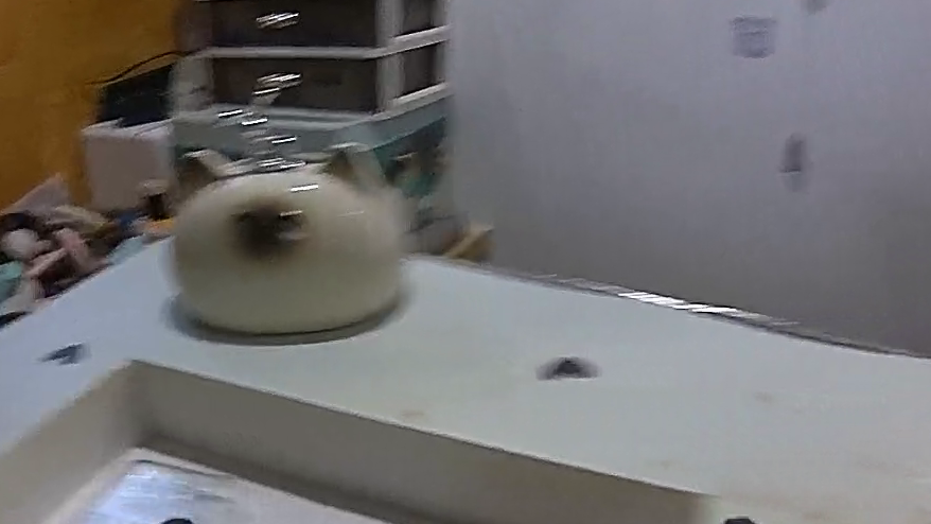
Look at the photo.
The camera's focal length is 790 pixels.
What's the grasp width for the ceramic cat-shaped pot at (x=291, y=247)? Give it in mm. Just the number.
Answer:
119
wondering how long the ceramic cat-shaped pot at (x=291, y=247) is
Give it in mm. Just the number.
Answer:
166
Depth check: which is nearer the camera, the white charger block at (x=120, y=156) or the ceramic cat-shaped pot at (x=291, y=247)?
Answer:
ceramic cat-shaped pot
